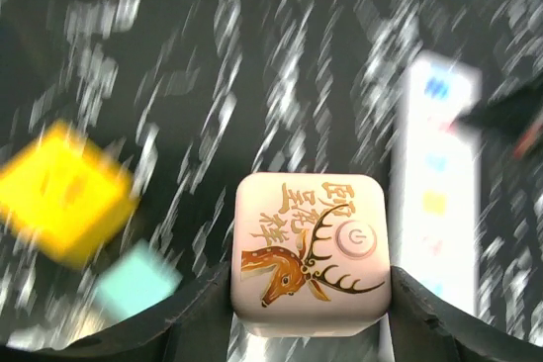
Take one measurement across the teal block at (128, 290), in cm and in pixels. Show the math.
Physical span: about 5.8 cm
Endpoints: (104, 312), (164, 260)
Span in pixels = sqrt((164 - 104)^2 + (312 - 260)^2) = 79 px
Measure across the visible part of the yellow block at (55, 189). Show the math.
Physical span: about 9.8 cm
Endpoints: (12, 157), (114, 234)
Span in pixels = sqrt((114 - 12)^2 + (234 - 157)^2) = 128 px
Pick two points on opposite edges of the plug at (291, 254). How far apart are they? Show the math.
Physical span: about 5.4 cm
Endpoints: (232, 253), (389, 257)
Span in pixels = sqrt((389 - 232)^2 + (257 - 253)^2) = 157 px
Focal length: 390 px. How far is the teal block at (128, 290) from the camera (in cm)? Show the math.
Depth = focal length * physical span / span in pixels = 390 * 5.8 / 79 = 28.6 cm
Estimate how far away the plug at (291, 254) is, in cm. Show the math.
Depth = focal length * physical span / span in pixels = 390 * 5.4 / 157 = 13.4 cm
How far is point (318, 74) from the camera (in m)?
0.395
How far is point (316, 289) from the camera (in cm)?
12.9
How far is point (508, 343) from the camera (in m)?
0.079
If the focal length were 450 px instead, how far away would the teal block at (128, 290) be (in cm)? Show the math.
Depth = focal length * physical span / span in pixels = 450 * 5.8 / 79 = 33.0 cm
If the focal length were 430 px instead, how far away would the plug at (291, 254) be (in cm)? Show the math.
Depth = focal length * physical span / span in pixels = 430 * 5.4 / 157 = 14.8 cm
